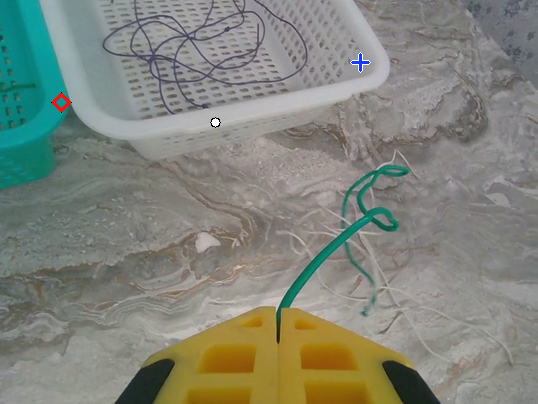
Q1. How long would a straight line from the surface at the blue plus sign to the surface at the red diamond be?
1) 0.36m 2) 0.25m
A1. 2

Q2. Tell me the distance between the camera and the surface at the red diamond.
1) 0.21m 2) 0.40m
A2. 1

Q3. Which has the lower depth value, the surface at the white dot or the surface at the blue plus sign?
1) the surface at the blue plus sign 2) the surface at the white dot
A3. 2

